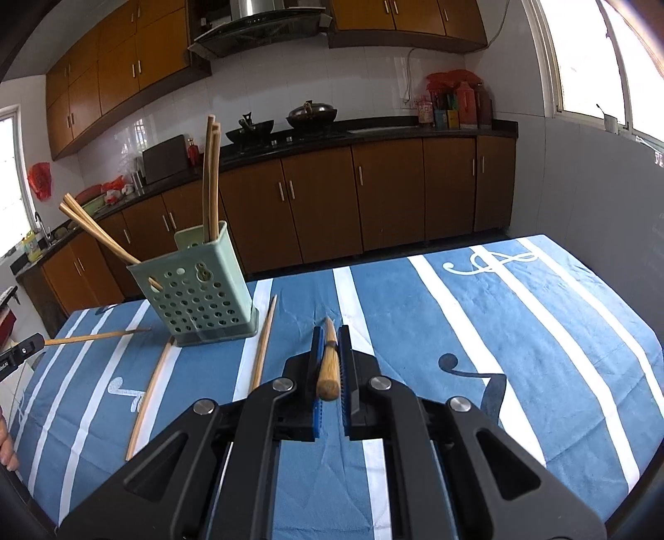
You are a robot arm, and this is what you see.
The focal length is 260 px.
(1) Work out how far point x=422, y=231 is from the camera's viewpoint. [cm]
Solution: 158.0 centimeters
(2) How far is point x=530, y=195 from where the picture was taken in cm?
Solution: 129.2 centimeters
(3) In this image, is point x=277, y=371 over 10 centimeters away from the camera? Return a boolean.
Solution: true
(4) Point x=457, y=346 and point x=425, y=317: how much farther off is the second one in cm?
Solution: 4.9 centimeters
